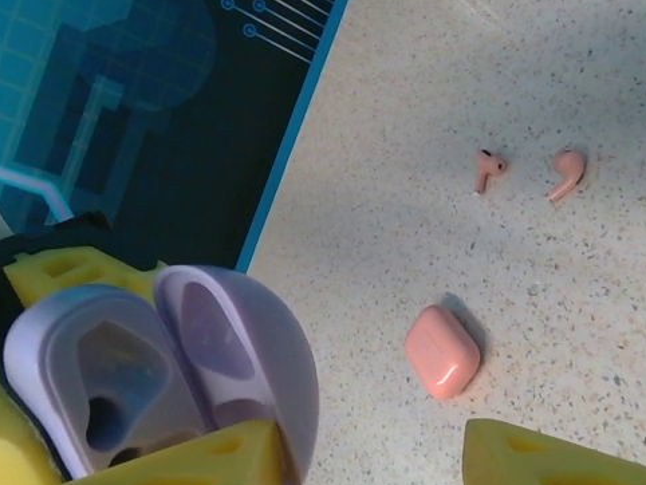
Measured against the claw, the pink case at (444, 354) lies right.
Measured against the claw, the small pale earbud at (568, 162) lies right.
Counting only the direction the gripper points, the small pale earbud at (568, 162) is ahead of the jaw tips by 22.2 cm.
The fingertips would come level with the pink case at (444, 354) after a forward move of 19.4 cm.
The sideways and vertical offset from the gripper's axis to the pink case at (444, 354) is 4.7 cm right and 12.9 cm down.
